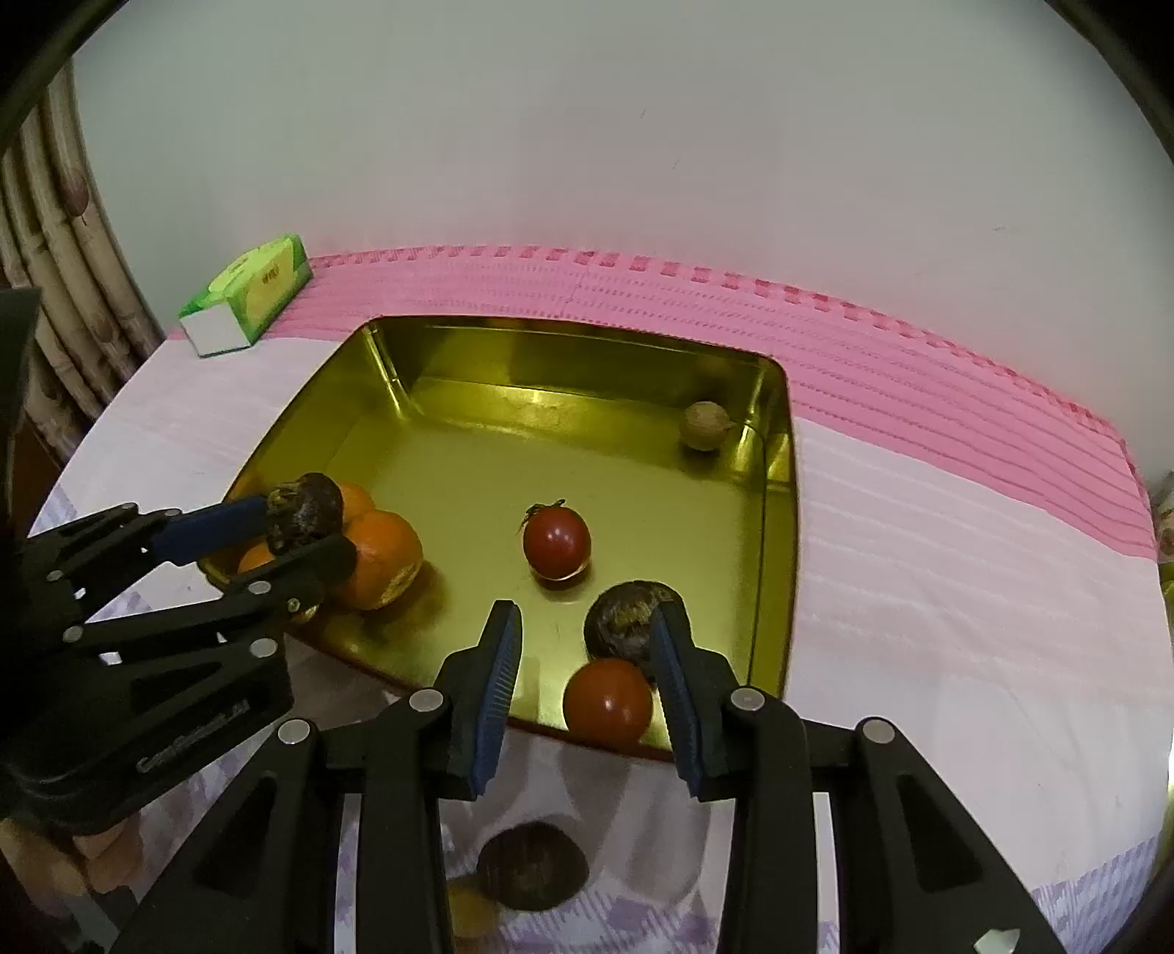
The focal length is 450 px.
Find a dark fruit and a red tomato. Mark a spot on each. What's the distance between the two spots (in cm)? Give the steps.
Dark fruit: pixel (532, 869), depth ≈ 10.7 cm
Red tomato: pixel (556, 538), depth ≈ 17.4 cm
Offset across the image ≈ 10.2 cm
Depth offset = 17.4 − 10.7 = 6.7 cm
Distance = √(offset across the image² + depth offset²) = √(10.2² + 6.7²) = 12.2 cm
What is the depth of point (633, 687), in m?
0.126
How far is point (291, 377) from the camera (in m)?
0.290
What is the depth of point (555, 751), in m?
0.148
